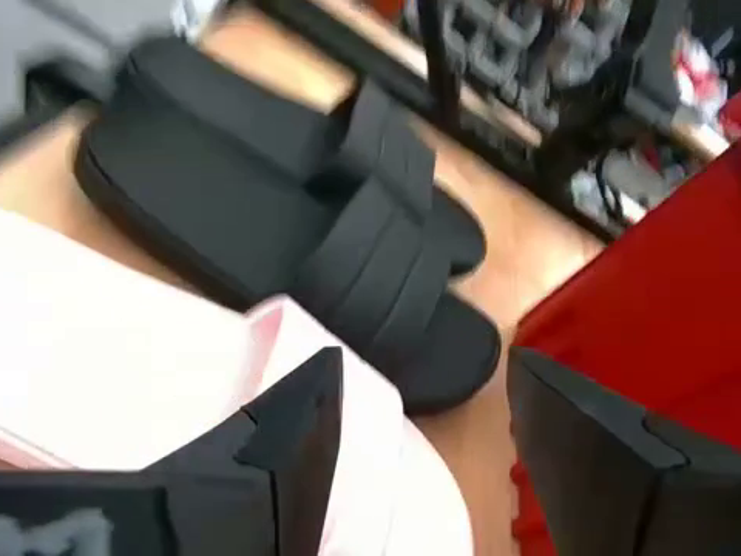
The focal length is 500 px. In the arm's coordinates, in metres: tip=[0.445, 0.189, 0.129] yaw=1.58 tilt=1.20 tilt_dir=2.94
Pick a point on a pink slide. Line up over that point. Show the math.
Pink slide: at (67, 363)
Where the gripper would land: (257, 523)
Error right in the picture ≈ -0.079 m
Error up in the picture ≈ 0.039 m
Picture right, in the arm's axes = (cos(yaw), sin(yaw)) = (cos(1.58), sin(1.58)) = (-0.009, 1.000)
Picture up, in the arm's axes = (-sin(yaw), cos(yaw)) = (-1.000, -0.009)
Move = error right × picture right + error up × picture up = -0.079 × (-0.009, 1.000) + 0.039 × (-1.000, -0.009) = (-0.038, -0.079) m
Goal = tip + move = (0.445, 0.189) + (-0.038, -0.079) = (0.407, 0.110) m
Distance to move = √((-0.038)² + (-0.079)²) = 0.088 m
Lined up to begin with (within 0.02 m)? 0.088 ≥ 0.02, so no
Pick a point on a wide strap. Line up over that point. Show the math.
Wide strap: at (368, 288)
Where the gripper would land: (257, 523)
Error right in the picture ≈ 0.027 m
Error up in the picture ≈ 0.104 m
Picture right, in the arm's axes = (cos(yaw), sin(yaw)) = (cos(1.58), sin(1.58)) = (-0.009, 1.000)
Picture up, in the arm's axes = (-sin(yaw), cos(yaw)) = (-1.000, -0.009)
Move = error right × picture right + error up × picture up = 0.027 × (-0.009, 1.000) + 0.104 × (-1.000, -0.009) = (-0.104, 0.026) m
Goal = tip + move = (0.445, 0.189) + (-0.104, 0.026) = (0.341, 0.215) m
Distance to move = √((-0.104)² + 0.026²) = 0.107 m
Lined up to begin with (within 0.02 m)? 0.107 ≥ 0.02, so no
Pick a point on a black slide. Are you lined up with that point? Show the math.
Black slide: at (261, 237)
Where the gripper would land: (257, 523)
Error right in the picture ≈ -0.025 m
Error up in the picture ≈ 0.132 m
Picture right, in the arm's axes = (cos(yaw), sin(yaw)) = (cos(1.58), sin(1.58)) = (-0.009, 1.000)
Picture up, in the arm's axes = (-sin(yaw), cos(yaw)) = (-1.000, -0.009)
Move = error right × picture right + error up × picture up = -0.025 × (-0.009, 1.000) + 0.132 × (-1.000, -0.009) = (-0.132, -0.026) m
Goal = tip + move = (0.445, 0.189) + (-0.132, -0.026) = (0.313, 0.163) m
Distance to move = √((-0.132)² + (-0.026)²) = 0.135 m
Lined up (within 0.02 m)? 0.135 ≥ 0.02, so no
